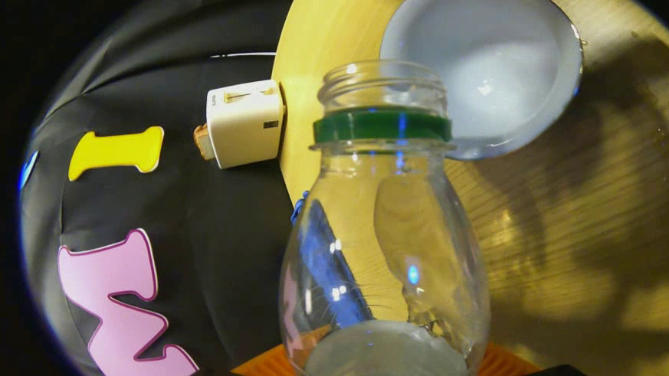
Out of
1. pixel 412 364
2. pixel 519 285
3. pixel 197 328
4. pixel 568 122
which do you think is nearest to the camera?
pixel 412 364

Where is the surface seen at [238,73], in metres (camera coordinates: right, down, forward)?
(-0.254, -0.328, 0.520)

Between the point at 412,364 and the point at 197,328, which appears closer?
the point at 412,364

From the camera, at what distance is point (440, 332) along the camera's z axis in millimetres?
55

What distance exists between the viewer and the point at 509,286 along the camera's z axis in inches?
4.39

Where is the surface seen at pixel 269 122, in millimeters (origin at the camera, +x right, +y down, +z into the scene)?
(-135, -150, 471)

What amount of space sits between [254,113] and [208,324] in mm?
432

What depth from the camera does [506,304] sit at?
113 millimetres

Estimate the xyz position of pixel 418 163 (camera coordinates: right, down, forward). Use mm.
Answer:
(26, -9, 73)

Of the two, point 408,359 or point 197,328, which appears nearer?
point 408,359

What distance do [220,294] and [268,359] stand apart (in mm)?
345

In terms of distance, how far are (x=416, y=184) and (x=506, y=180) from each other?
0.081 metres

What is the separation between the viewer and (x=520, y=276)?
10.4 centimetres

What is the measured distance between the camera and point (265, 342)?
32.8 cm

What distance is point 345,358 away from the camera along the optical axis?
2.22 inches

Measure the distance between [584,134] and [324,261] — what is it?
0.127 metres

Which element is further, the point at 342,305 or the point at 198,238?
the point at 198,238

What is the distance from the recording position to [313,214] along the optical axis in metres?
0.075

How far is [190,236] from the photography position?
1.318 ft

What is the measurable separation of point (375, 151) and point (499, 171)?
9.0 cm

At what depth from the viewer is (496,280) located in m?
0.121

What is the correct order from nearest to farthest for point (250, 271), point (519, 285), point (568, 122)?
point (568, 122)
point (519, 285)
point (250, 271)
